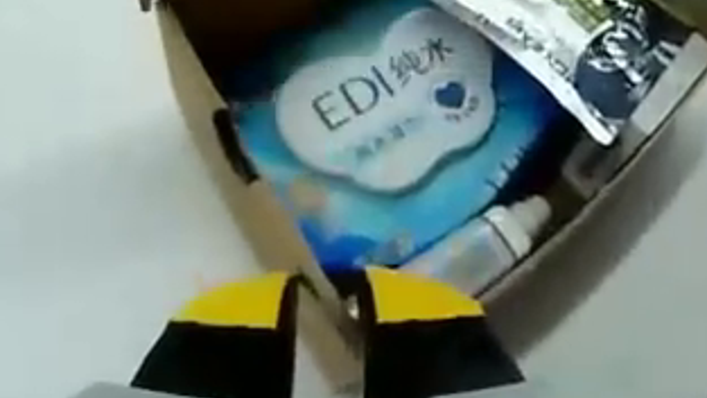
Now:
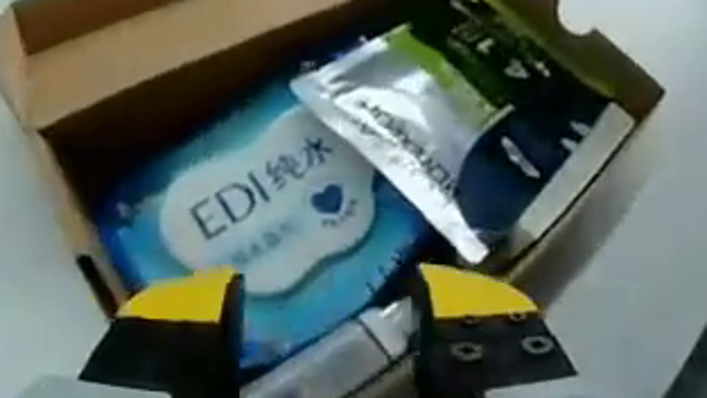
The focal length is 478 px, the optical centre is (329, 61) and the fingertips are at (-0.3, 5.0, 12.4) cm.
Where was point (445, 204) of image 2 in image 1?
[569, 92]
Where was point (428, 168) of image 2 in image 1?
[549, 62]
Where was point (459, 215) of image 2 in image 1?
[582, 103]
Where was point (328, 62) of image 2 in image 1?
out of view
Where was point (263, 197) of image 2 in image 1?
[386, 91]
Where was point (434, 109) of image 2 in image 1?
[547, 15]
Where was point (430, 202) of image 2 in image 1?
[557, 88]
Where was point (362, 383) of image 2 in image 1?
[485, 286]
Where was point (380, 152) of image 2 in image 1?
[506, 43]
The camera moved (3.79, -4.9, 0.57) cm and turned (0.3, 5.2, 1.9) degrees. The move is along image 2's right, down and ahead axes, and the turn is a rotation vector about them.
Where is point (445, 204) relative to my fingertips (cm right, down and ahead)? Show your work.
Same point in image 1: (569, 92)
Lens distortion: large, but it mostly cancels out here
Without the rotation = (569, 92) rotated by (-0.3, -5.2, -1.9) degrees = (518, 86)
Shift in y = 86 - 204 = -118 px
Pixels from centre = 86 - 61 = 25 px
Depth = (focal length * move down - pixels from centre * move ahead) / shift = (478 * (-4.9) - 25 * 0.57) / (-118) = (-2342.2 - 14.25) / (-118) = -2356.45 / (-118) = 20.0 cm
Right of the camera ≈ 5.1 cm
Down from the camera ≈ 6.3 cm
Offset = (right, down, depth) - fingertips = (5.1, 6.3, 20.0) - (-0.3, 5.0, 12.4) = (5.4, 1.3, 7.6) cm
Between the fingers? no
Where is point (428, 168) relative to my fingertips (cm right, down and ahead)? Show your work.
Same point in image 1: (549, 62)
Lens distortion: large, but it mostly cancels out here
Without the rotation = (549, 62) rotated by (-0.3, -5.2, -1.9) degrees = (498, 58)
Shift in y = 58 - 168 = -110 px
Pixels from centre = 58 - 61 = -3 px
Depth = (focal length * move down - pixels from centre * move ahead) / shift = (478 * (-4.9) - (-3) * 0.57) / (-110) = (-2342.2 - (-1.71)) / (-110) = -2340.49 / (-110) = 21.3 cm
Right of the camera ≈ 4.5 cm
Down from the camera ≈ 4.9 cm
Offset = (right, down, depth) - fingertips = (4.5, 4.9, 21.3) - (-0.3, 5.0, 12.4) = (4.8, -0.1, 8.9) cm
Between the fingers? no
